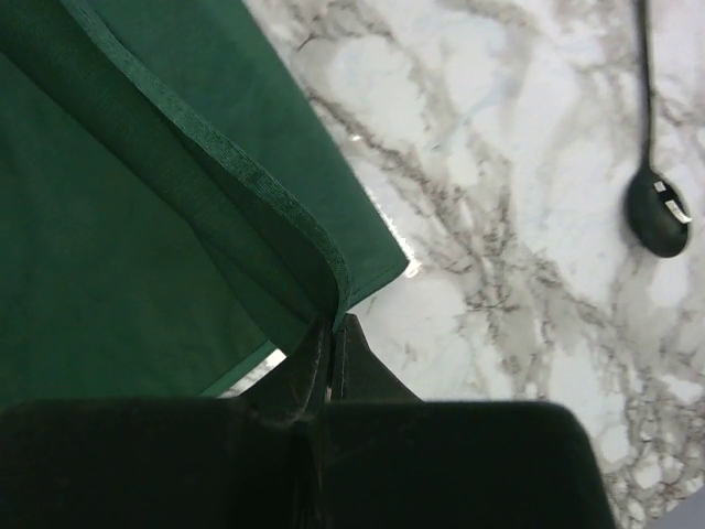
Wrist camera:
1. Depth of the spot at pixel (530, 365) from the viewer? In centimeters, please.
28.8 centimeters
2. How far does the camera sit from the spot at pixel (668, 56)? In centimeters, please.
25.3 centimeters
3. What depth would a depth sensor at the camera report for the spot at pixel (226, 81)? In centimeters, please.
22.5 centimeters
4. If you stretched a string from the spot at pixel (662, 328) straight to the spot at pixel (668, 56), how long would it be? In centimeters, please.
17.5 centimeters
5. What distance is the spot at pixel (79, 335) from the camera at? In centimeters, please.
24.0 centimeters
